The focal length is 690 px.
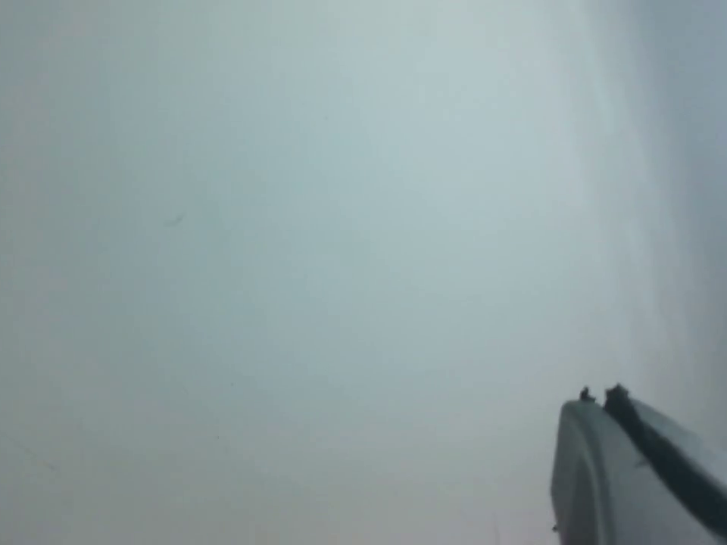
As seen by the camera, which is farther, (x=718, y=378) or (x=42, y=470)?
(x=718, y=378)

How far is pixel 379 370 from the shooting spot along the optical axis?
1.963 feet

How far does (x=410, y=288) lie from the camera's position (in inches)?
23.45

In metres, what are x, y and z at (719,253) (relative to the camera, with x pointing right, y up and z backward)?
(0.314, 0.016, -0.627)

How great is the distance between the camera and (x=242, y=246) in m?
0.573

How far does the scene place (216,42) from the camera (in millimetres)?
561

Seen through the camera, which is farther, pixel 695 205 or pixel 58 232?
pixel 695 205

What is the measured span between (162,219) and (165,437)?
186 millimetres

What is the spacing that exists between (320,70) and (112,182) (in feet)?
0.640

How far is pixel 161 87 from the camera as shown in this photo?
0.556m

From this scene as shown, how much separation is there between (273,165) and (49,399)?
27.1cm

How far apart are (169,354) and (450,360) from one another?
0.796ft

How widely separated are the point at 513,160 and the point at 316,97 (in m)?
0.177

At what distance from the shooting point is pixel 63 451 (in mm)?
568

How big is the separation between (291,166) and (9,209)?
0.757ft

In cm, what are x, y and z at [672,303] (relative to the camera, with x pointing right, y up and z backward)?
(27.4, -2.8, -62.7)

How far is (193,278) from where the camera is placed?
22.43 inches

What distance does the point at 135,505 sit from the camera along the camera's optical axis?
58.1cm

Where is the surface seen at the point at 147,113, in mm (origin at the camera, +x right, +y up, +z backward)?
(-176, 129, -556)

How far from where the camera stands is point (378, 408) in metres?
0.601
